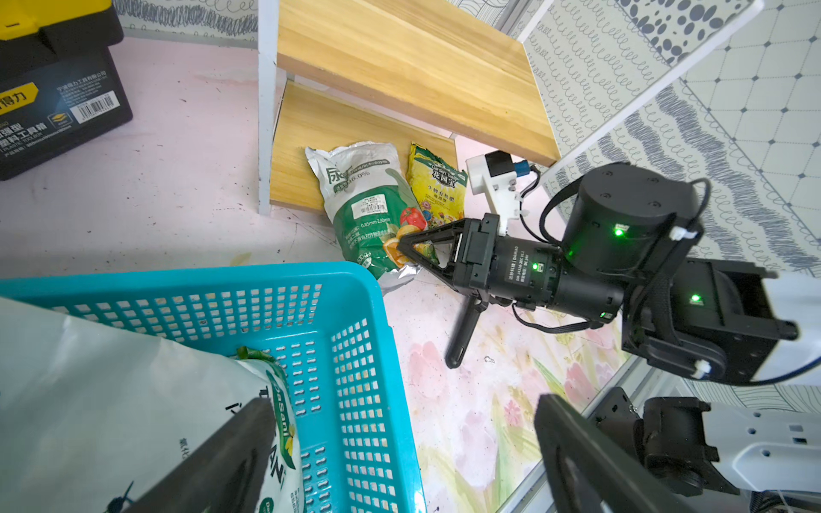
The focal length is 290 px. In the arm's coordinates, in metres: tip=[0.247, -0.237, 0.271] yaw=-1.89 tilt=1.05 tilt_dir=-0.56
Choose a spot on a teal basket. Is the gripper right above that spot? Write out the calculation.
Teal basket: at (306, 312)
Going straight down, the gripper lands at: (312, 425)
Offset right in the image: about -0.025 m
Offset up in the image: about 0.096 m
Image right, in the arm's axes = (cos(yaw), sin(yaw)) = (cos(-1.89), sin(-1.89)) = (-0.314, -0.949)
Image up, in the arm's axes = (-sin(yaw), cos(yaw)) = (0.949, -0.314)
Move = offset right * image right + offset up * image up = -0.025 * (-0.314, -0.949) + 0.096 * (0.949, -0.314) = (0.099, -0.006) m
Target = tip + move = (0.247, -0.237) + (0.099, -0.006) = (0.346, -0.243) m
Length of the move = sqrt(0.099^2 + (-0.006)^2) = 0.099 m
Lined up (within 0.02 m)? 0.099 >= 0.02, so no
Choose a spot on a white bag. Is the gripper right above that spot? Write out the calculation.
White bag: at (115, 399)
Going straight down, the gripper lands at: (312, 425)
Offset right in the image: about -0.106 m
Offset up in the image: about 0.007 m
Image right, in the arm's axes = (cos(yaw), sin(yaw)) = (cos(-1.89), sin(-1.89)) = (-0.314, -0.949)
Image up, in the arm's axes = (-sin(yaw), cos(yaw)) = (0.949, -0.314)
Move = offset right * image right + offset up * image up = -0.106 * (-0.314, -0.949) + 0.007 * (0.949, -0.314) = (0.040, 0.098) m
Target = tip + move = (0.247, -0.237) + (0.040, 0.098) = (0.287, -0.139) m
Length of the move = sqrt(0.040^2 + 0.098^2) = 0.106 m
Lined up (within 0.02 m)? 0.106 >= 0.02, so no
